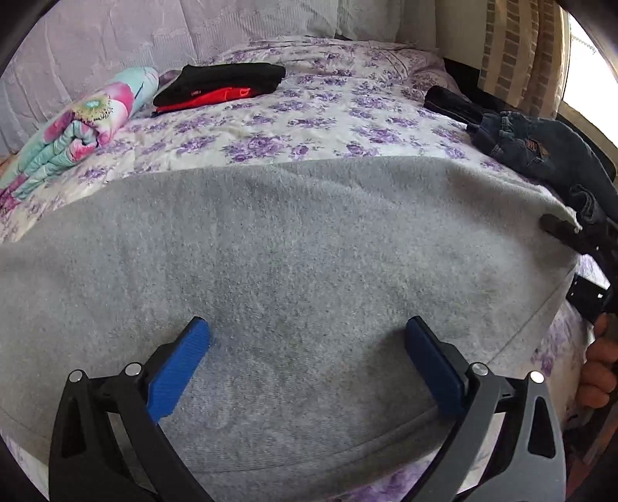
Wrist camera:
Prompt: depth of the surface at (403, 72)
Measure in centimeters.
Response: 52.7

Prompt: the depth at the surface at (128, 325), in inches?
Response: 3.8

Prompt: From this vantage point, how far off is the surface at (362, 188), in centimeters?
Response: 15.7

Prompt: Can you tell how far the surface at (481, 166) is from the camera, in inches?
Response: 9.7

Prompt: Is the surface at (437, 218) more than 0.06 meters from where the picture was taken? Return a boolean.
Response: true

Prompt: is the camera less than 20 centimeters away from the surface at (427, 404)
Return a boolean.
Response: true

